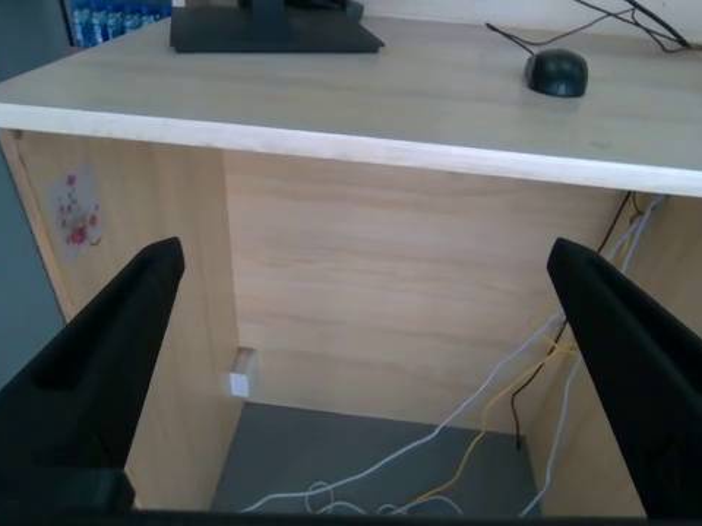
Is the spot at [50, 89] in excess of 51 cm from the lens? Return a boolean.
False
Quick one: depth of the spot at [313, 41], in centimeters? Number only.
51.1
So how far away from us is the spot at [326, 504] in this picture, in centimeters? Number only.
104.0
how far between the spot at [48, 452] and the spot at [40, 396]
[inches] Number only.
0.5
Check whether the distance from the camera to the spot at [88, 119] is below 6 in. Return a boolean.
False
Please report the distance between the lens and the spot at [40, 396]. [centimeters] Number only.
7.5
